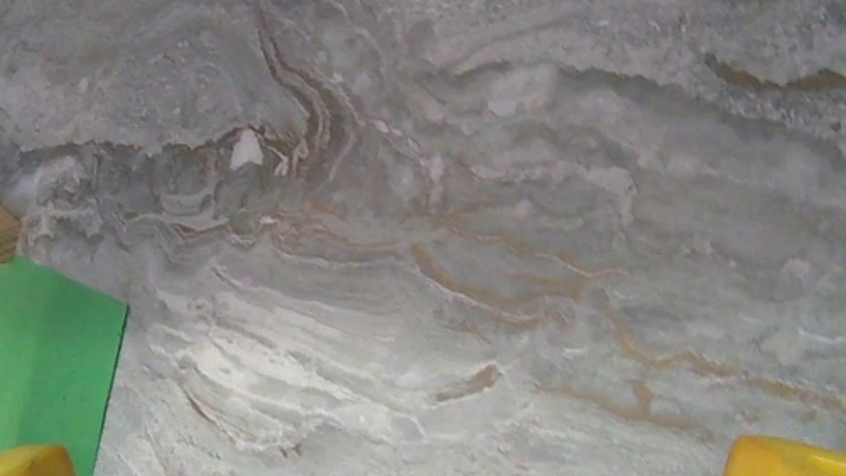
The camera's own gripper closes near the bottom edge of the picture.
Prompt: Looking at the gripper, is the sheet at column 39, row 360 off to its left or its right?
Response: Left

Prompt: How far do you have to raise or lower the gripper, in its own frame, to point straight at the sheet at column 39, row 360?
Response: Down by 16.3 cm

